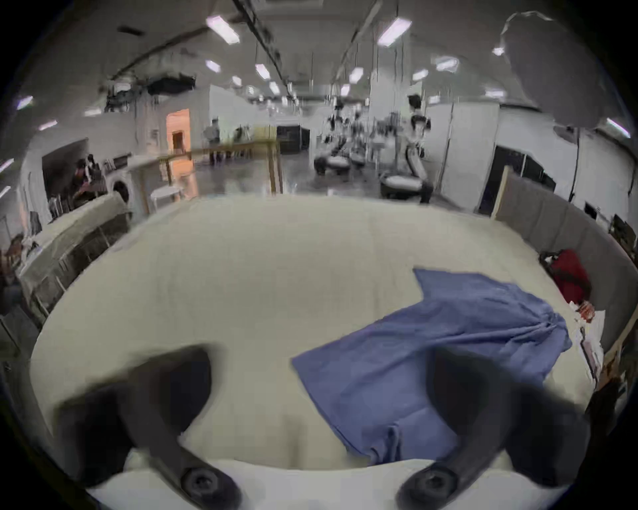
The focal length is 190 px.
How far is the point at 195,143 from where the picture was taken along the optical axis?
4762mm

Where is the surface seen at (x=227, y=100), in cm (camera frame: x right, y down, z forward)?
(-331.7, -564.1, 478.4)

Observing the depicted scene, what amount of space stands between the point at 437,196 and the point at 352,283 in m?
3.388

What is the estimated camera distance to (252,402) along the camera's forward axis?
0.569 ft

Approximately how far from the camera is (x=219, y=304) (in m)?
0.300

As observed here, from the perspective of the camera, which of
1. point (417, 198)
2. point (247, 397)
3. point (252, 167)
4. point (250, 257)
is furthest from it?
point (252, 167)

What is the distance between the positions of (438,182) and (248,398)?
375.9 cm

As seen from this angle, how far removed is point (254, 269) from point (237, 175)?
4374 millimetres

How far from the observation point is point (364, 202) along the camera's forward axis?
2.656ft

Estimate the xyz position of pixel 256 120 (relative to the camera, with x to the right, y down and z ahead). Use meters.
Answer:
(-2.318, -4.984, 5.572)

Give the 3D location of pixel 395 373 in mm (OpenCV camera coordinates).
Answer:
(100, 155, 204)

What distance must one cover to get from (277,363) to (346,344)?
10.0 centimetres

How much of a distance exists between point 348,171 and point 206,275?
11.551 feet

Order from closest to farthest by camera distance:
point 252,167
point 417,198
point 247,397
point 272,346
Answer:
point 247,397
point 272,346
point 417,198
point 252,167

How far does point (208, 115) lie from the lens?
4310 mm

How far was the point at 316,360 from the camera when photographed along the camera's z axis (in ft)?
0.750

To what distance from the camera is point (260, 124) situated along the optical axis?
567.5 centimetres

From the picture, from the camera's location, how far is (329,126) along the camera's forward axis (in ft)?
9.815

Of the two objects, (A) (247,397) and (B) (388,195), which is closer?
(A) (247,397)

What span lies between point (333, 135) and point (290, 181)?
119.2 cm

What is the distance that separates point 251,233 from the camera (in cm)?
52.5

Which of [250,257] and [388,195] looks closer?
[250,257]

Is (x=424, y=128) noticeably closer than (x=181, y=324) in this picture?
No
